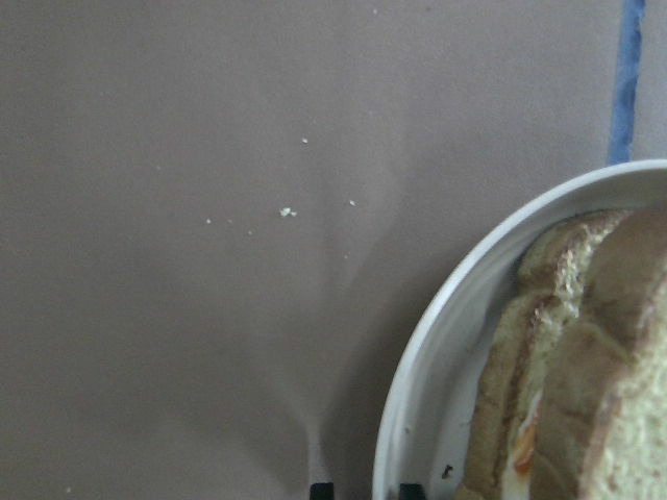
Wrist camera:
farther target (the spot at pixel (188, 342), the spot at pixel (566, 392))	the spot at pixel (188, 342)
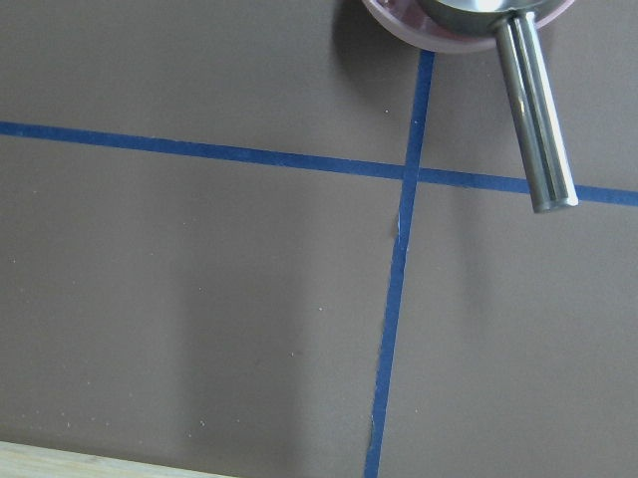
farther target (the spot at pixel (167, 317), the spot at pixel (518, 110))	the spot at pixel (167, 317)
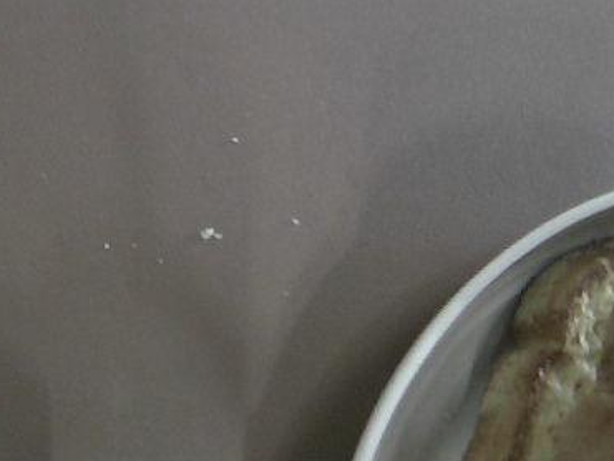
farther target (the spot at pixel (487, 111), the spot at pixel (72, 78))	the spot at pixel (487, 111)
